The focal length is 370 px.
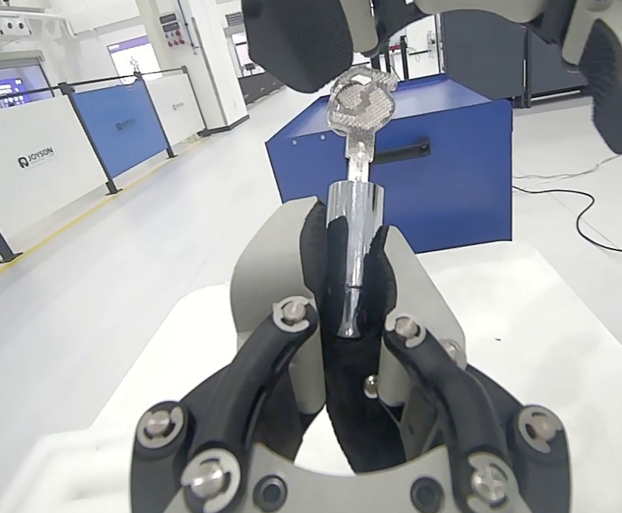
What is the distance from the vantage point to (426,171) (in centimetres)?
59.1

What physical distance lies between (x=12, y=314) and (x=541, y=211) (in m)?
3.00

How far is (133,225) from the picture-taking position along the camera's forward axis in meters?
3.13

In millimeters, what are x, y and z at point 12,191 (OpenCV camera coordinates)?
(-2463, -532, 3177)

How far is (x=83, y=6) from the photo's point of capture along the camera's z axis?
577.7 cm

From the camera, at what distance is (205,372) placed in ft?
1.60

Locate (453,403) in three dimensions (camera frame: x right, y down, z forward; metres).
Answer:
(0.028, 0.029, 0.071)

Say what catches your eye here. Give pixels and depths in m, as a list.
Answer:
- lock (354, 253): 0.112 m
- silver key (360, 106): 0.135 m

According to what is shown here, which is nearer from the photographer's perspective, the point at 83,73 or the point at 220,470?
the point at 220,470

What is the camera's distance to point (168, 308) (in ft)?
6.07

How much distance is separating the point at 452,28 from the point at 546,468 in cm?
433.6

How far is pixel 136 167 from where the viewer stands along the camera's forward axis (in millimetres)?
5188

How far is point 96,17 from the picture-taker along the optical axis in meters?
5.83

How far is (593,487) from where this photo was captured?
256mm

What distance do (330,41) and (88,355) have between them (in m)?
1.86

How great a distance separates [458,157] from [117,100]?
4965 mm

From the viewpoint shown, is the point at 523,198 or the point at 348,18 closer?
the point at 348,18
